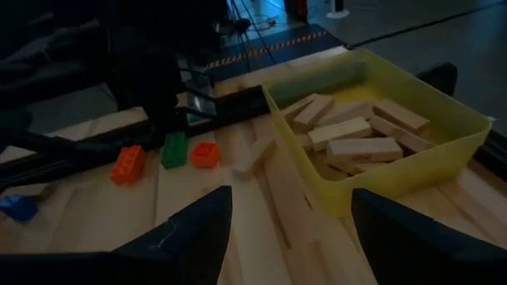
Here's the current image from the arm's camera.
> How far is the green studded brick at (175, 147) from the end effector fingertips? (Unit: mm) A rough figure will do.
351 mm
> To grab the small blue block at (19, 207), do I steer left or right?
Left
